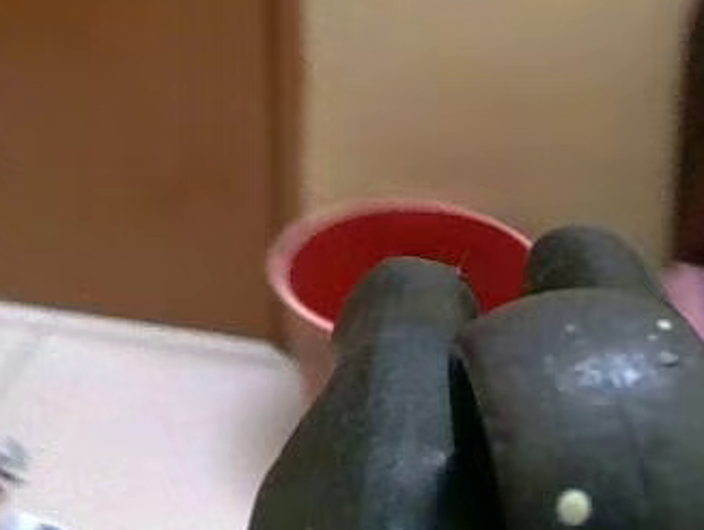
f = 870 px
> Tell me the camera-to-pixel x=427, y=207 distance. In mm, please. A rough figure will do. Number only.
1040
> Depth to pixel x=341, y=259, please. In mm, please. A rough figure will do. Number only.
1049
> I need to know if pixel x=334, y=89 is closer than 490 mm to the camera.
no
